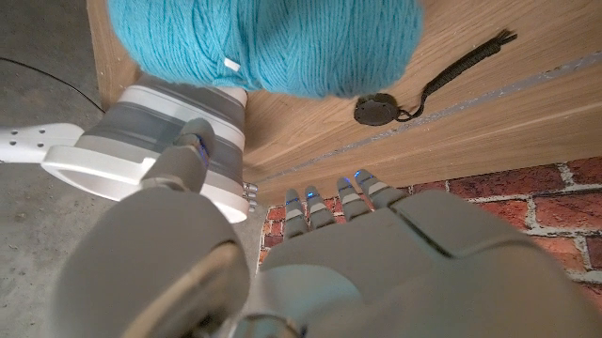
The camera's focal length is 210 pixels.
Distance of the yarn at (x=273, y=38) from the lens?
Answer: I'd say 0.180m.
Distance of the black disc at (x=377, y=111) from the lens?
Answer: I'd say 0.329m.
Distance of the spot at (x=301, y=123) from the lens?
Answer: I'd say 0.427m.
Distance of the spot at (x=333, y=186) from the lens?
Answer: I'd say 0.716m.
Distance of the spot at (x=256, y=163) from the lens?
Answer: I'd say 0.650m.
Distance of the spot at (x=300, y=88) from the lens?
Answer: I'd say 0.206m.
